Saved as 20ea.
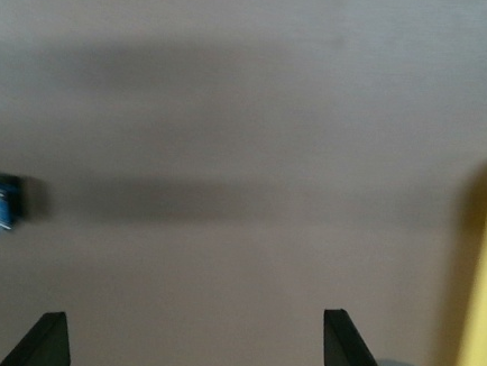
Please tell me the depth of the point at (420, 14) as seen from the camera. 26.5 centimeters
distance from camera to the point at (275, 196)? 30.6 centimeters
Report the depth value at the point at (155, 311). 33.9 centimeters
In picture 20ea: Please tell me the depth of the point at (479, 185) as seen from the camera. 29.6 centimeters
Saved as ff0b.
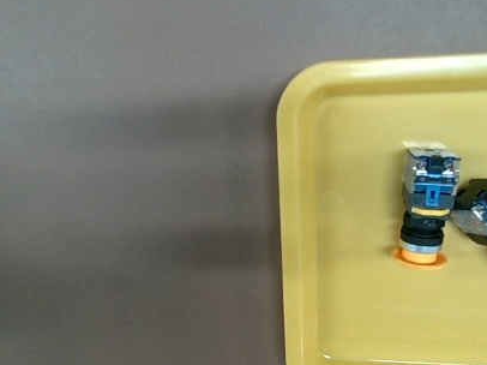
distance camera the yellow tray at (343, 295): 36.4 centimeters
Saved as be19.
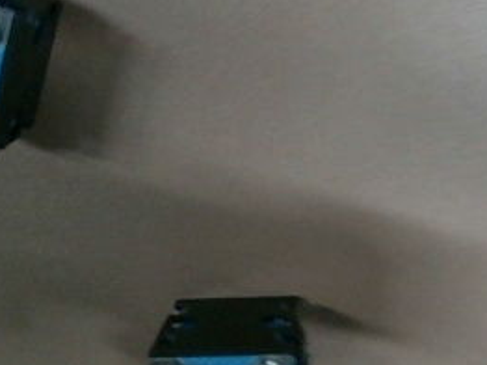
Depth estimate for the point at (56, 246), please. 19.3 centimeters
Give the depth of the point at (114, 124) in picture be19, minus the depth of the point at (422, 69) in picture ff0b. -11.6 centimeters
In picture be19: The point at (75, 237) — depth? 19.2 centimeters
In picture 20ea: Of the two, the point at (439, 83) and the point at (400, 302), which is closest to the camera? the point at (439, 83)
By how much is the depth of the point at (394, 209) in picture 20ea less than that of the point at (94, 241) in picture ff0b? 9.1 centimeters
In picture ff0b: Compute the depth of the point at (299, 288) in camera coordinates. 34.3 centimeters
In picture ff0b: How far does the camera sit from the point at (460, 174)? 32.6 centimeters
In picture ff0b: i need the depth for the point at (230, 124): 34.9 centimeters
